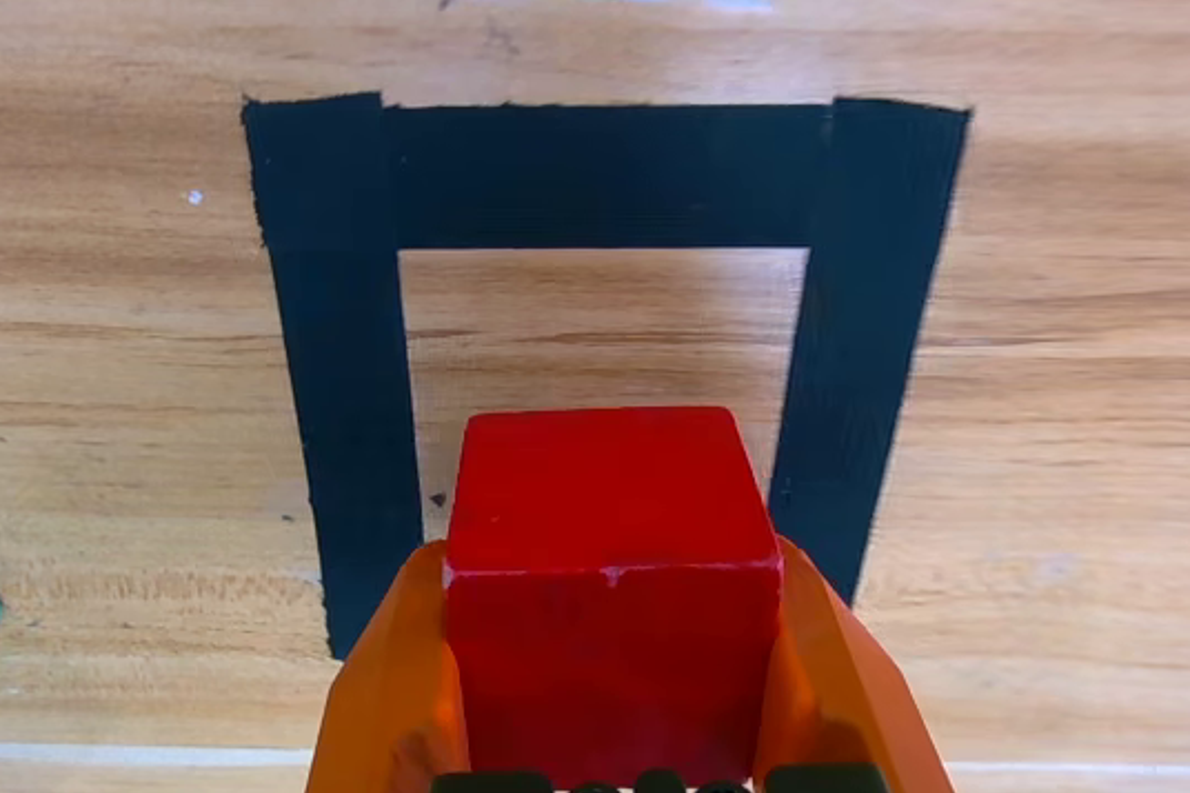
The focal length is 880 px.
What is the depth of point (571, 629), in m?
0.109
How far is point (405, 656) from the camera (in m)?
0.110
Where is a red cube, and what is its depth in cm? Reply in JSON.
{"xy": [609, 580], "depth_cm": 10.5}
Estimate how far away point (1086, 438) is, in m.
0.148
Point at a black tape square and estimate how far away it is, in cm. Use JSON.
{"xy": [343, 358], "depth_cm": 14.3}
